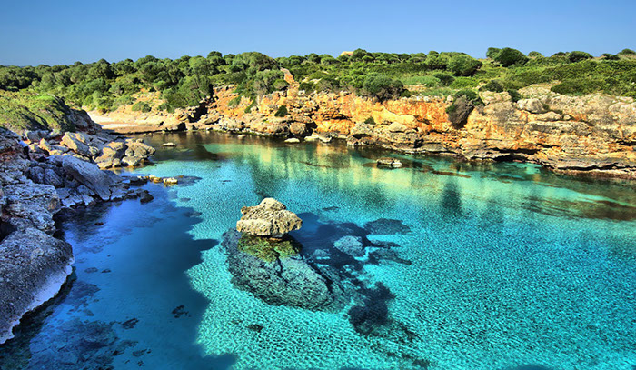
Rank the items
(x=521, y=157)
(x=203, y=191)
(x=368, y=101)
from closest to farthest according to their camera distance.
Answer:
(x=203, y=191), (x=521, y=157), (x=368, y=101)

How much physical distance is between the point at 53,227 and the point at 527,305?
21.8 m

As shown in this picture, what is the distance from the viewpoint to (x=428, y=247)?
55.1 feet

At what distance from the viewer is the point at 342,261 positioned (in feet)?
49.7

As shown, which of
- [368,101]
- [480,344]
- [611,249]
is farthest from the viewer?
[368,101]

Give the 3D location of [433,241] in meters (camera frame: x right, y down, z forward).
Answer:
(6.25, 3.04, 17.53)

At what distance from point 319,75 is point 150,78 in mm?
45783

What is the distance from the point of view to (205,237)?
1733 cm

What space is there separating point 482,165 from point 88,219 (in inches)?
1406

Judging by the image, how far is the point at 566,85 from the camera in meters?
33.9

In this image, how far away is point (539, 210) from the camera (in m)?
22.3

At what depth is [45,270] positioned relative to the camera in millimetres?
12508

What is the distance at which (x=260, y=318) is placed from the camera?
11.2m

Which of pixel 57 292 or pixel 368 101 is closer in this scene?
pixel 57 292

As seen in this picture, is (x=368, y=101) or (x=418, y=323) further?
(x=368, y=101)

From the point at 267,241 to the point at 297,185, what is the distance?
36.1ft

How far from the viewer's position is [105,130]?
173ft

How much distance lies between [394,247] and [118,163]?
29014 millimetres

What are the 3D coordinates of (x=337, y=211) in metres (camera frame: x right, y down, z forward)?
(1.29, 1.74, 21.44)

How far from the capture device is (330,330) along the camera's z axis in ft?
35.3

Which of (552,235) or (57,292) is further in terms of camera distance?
(552,235)

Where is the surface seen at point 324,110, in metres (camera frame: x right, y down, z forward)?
(1.04, -11.41, 49.81)

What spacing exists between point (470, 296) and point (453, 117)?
29966 millimetres
